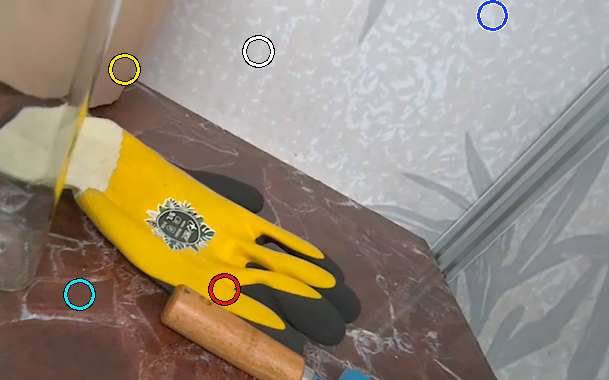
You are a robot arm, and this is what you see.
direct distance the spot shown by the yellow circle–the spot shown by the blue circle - 36 centimetres.
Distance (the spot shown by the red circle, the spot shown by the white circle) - 30 centimetres.
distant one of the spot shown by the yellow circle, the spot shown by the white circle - The spot shown by the white circle.
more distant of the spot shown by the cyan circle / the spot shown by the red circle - The spot shown by the red circle.
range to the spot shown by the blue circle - 51 centimetres.
